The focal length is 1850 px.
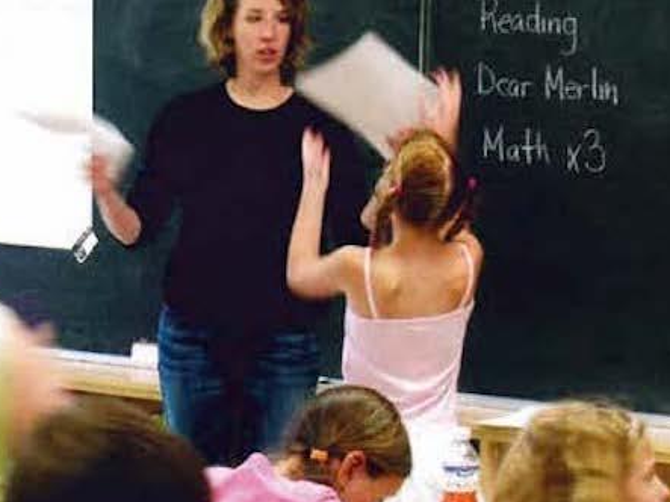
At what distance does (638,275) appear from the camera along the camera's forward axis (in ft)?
13.4

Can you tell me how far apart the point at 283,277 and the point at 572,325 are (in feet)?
2.57

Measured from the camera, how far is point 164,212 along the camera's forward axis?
4.77 metres

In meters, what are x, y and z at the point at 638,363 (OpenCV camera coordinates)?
(0.67, 0.25, 4.10)

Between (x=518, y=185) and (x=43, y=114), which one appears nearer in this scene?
(x=518, y=185)

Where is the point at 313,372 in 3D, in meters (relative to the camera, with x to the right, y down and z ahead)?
(-0.05, 0.30, 4.58)

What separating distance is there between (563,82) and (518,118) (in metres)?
0.14

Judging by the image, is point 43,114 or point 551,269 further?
point 43,114

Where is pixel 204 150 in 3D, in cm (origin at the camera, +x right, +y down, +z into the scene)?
(-33, -26, 469)

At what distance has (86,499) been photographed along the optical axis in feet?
5.68

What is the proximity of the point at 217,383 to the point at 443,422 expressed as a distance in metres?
0.72

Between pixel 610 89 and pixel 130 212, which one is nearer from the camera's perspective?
pixel 610 89

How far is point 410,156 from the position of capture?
432 cm

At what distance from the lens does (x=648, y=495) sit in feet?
9.36

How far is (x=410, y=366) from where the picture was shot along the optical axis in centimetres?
422

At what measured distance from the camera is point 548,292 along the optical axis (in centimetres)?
420

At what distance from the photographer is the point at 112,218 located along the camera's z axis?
4835mm

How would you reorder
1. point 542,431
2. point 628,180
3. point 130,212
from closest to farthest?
point 542,431 < point 628,180 < point 130,212

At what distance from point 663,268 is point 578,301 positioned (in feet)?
0.72

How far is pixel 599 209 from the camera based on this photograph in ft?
13.5

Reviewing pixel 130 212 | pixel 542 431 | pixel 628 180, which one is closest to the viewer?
pixel 542 431

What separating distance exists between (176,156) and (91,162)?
0.88 ft

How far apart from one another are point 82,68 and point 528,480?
2.58m
